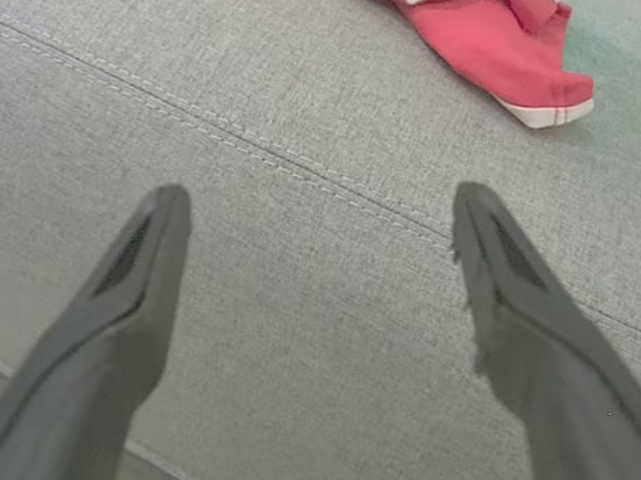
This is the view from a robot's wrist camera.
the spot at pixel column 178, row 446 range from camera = 38.8 cm
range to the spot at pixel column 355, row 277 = 28.7 cm
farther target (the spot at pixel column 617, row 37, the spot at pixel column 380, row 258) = The spot at pixel column 617, row 37
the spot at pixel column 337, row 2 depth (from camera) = 34.1 cm
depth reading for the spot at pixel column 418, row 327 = 28.8 cm
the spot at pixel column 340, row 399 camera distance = 31.8 cm
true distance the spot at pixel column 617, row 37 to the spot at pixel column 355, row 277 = 26.1 cm
